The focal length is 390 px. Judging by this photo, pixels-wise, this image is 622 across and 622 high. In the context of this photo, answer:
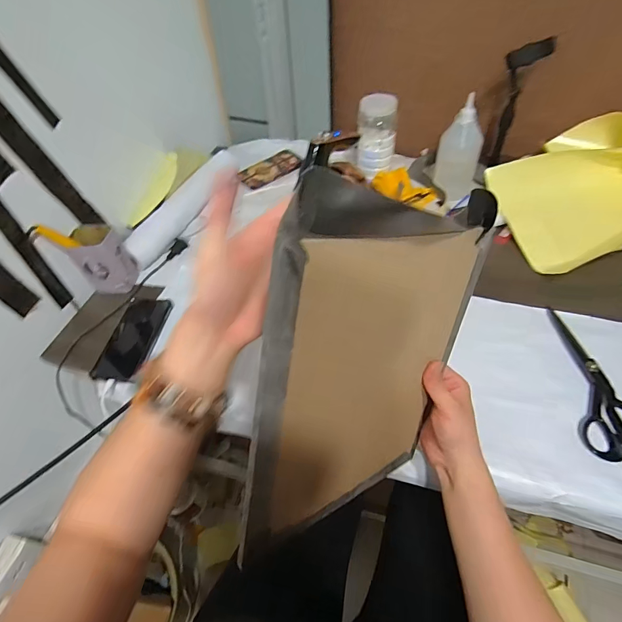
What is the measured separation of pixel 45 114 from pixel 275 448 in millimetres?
642

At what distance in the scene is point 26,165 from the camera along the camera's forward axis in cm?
59.2

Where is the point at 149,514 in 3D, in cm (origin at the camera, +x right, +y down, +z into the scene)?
(-13.8, 17.4, 33.1)

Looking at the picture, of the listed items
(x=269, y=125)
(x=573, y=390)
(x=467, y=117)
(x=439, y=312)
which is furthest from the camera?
(x=269, y=125)

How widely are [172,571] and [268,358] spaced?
2.683 ft

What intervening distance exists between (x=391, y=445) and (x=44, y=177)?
665 mm

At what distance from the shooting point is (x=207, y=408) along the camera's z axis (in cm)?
32.1

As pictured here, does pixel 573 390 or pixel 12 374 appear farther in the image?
pixel 12 374

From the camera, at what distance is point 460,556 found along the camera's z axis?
0.39 meters

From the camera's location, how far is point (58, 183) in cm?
64.6

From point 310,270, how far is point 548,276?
597 mm

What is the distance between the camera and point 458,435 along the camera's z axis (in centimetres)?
40.4

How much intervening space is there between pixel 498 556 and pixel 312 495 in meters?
0.18

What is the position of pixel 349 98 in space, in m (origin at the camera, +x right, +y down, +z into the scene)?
(0.089, -0.494, 0.901)

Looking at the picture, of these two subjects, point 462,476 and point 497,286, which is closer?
point 462,476

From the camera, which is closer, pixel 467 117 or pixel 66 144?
pixel 66 144

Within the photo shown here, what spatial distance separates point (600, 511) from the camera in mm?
449

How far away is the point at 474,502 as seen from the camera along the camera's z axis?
391 mm

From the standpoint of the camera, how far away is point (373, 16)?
31.22 inches

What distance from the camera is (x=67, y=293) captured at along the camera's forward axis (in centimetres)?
69.8

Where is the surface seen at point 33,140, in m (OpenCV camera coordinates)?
(-0.427, -0.263, 0.596)

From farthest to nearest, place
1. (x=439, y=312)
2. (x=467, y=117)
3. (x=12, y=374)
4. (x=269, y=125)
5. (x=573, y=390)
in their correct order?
(x=269, y=125), (x=467, y=117), (x=12, y=374), (x=573, y=390), (x=439, y=312)

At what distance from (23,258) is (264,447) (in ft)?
1.85
